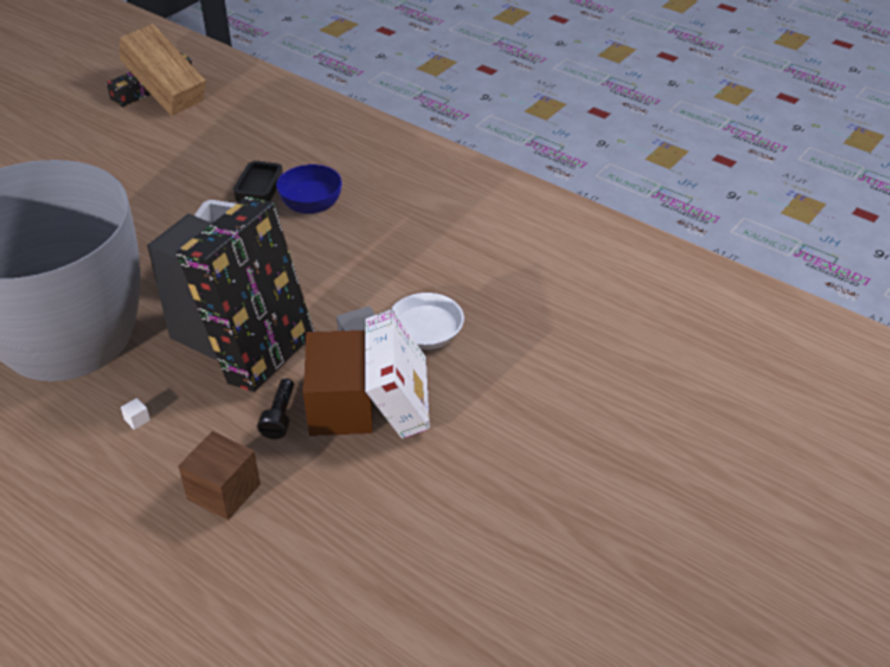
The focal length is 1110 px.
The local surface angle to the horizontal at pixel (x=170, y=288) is 90°.
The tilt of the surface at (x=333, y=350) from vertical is 90°.
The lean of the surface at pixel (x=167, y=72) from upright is 68°.
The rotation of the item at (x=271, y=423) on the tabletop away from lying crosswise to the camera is 82°.
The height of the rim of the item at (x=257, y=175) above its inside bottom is 1 cm.
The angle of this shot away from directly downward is 47°.
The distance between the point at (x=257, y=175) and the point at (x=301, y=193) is 7 cm.
